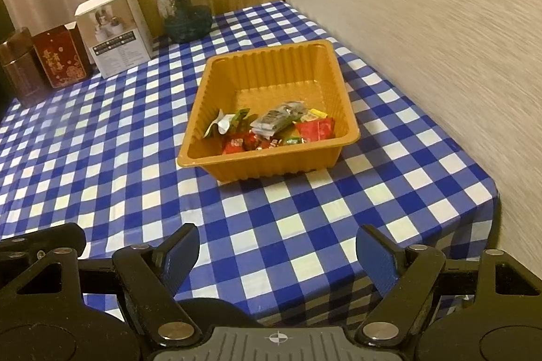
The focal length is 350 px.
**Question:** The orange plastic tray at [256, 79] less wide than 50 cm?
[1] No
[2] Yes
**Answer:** 2

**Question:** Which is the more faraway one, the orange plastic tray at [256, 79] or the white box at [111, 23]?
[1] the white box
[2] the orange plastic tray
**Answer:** 1

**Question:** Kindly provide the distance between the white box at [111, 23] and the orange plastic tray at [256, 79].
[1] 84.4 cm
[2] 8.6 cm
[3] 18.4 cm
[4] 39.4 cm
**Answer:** 4

